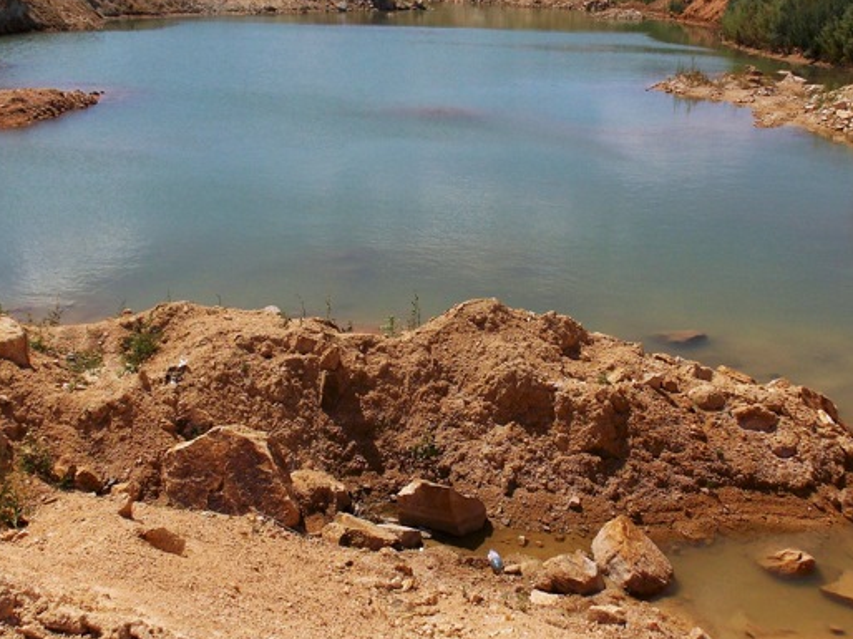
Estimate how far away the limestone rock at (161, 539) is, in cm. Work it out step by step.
Edge pixels: (138, 531), (185, 548)
Actual span ≈ 25.8 cm
Span in pixels = √((185 − 138)² + (548 − 531)²) = 50 px
Focal length ≈ 990 px
Distance from the camera = focal length × actual span / span in pixels = 990 × 25.8 / 50 = 510.8 cm
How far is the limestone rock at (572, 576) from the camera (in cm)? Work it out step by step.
Edge pixels: (530, 577), (605, 580)
Actual span ≈ 41.8 cm
Span in pixels = √((605 − 530)² + (580 − 577)²) = 75 px
Distance from the camera = focal length × actual span / span in pixels = 990 × 41.8 / 75 = 551.8 cm
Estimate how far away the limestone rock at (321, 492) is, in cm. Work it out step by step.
Edge pixels: (293, 491), (349, 491)
Actual span ≈ 34.8 cm
Span in pixels = 349 − 293 = 56 px
Distance from the camera = focal length × actual span / span in pixels = 990 × 34.8 / 56 = 615.2 cm
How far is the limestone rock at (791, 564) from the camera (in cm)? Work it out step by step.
Edge pixels: (759, 563), (817, 563)
Actual span ≈ 34.8 cm
Span in pixels = 817 − 759 = 58 px
Distance from the camera = focal length × actual span / span in pixels = 990 × 34.8 / 58 = 594.0 cm
